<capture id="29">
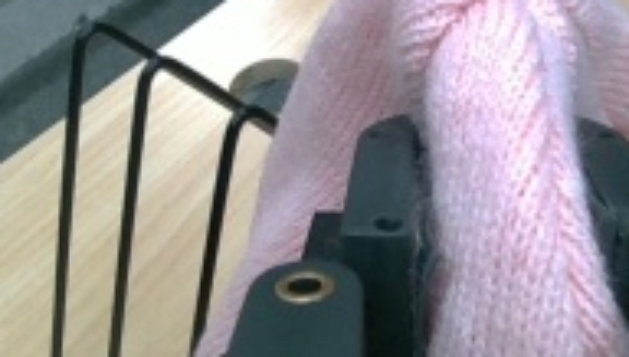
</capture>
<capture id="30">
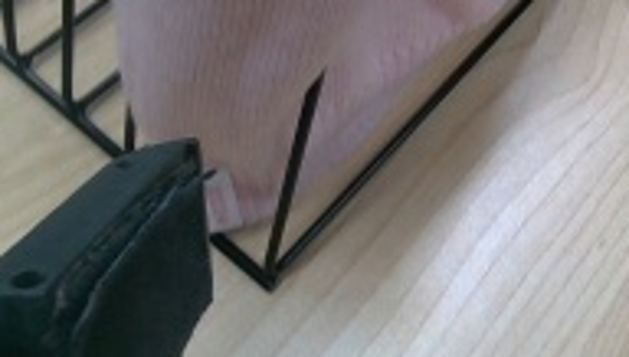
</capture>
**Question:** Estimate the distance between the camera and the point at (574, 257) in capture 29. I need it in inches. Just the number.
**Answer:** 3.0

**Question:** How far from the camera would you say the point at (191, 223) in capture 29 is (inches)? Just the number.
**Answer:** 14.8

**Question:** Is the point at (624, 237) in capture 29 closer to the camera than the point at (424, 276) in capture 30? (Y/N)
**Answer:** Y

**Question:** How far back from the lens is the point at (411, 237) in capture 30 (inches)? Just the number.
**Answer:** 8.8

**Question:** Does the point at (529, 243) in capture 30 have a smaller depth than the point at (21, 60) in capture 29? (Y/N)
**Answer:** Y

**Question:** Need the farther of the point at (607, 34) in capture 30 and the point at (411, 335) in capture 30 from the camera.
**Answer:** point at (607, 34) in capture 30

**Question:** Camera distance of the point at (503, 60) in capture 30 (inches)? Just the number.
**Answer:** 9.8

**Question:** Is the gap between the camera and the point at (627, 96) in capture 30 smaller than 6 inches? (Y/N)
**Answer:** N

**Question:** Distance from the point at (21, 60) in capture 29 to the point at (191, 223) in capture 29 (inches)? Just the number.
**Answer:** 46.0

